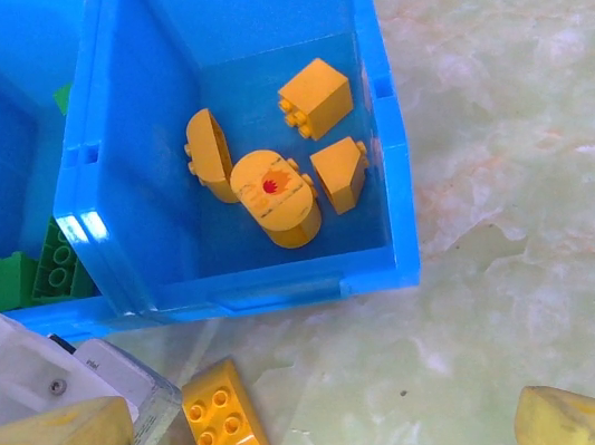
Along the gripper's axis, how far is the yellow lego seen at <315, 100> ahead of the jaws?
Along the tool axis, the yellow lego seen at <315, 100> sits beyond the tool tip by 23.6 cm.
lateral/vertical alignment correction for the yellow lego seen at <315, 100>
To point right at the yellow lego seen at <315, 100>, I need to shift 0.1 cm to the left and 3.7 cm up.
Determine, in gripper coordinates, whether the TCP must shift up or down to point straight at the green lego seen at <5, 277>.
To aim directly at the green lego seen at <5, 277>, the end effector must shift, in its own frame, down.
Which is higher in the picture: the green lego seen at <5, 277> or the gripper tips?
The green lego seen at <5, 277> is higher in the picture.
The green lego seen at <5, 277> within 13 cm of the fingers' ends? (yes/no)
no
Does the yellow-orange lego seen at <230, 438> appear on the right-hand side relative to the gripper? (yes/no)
no
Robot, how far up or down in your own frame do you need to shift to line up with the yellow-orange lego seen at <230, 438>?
In the gripper frame, the vertical correction needed to align with the yellow-orange lego seen at <230, 438> is 12.5 cm down.
